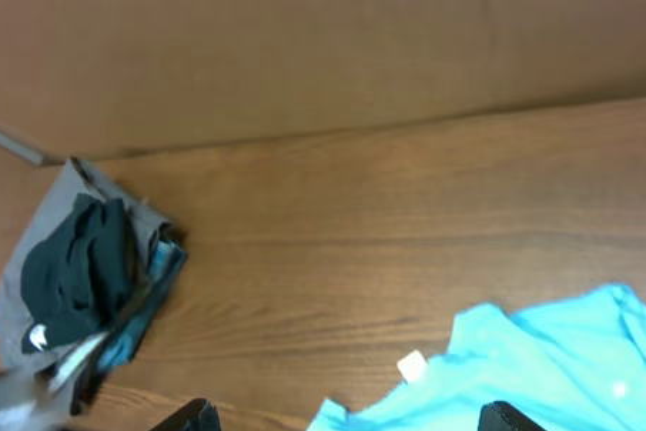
Input: Depth estimate for the blue cloth at pixel (586, 361), please. (in centimeters) Just the number.
Output: 41.4
Input: How far is the blue cloth at pixel (586, 361) displaced sideways from the gripper fingers? (in centimeters) Just the number. Positive means right.
Output: 21.4
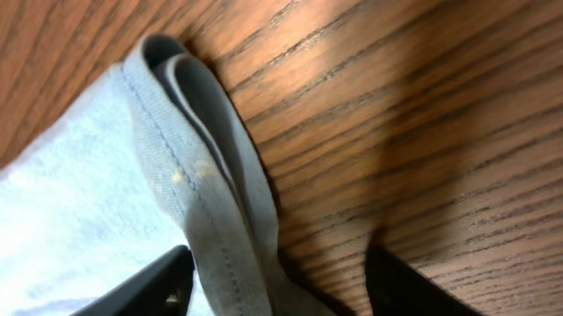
Input: Depth estimate for the cloth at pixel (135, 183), please. (in centimeters) Just the number.
Output: 10.4
Input: How far is the cloth displaced sideways from the gripper fingers? (in centimeters) Just the number. Positive means right.
Output: -5.2
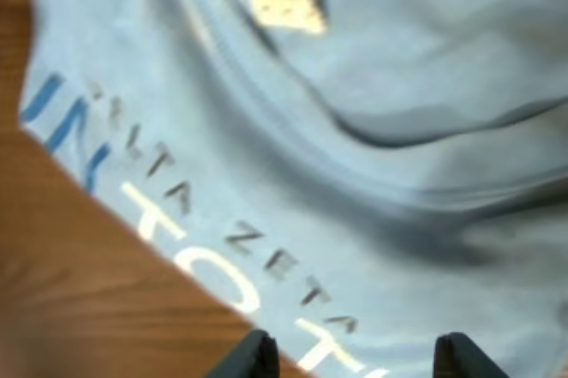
Input: Depth estimate for the cloth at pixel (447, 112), please. (in centimeters) Just the number.
Output: 17.3
Input: How far is the cloth displaced sideways from the gripper fingers? (in centimeters) Just the number. Use signs: + is right.
Output: 3.0
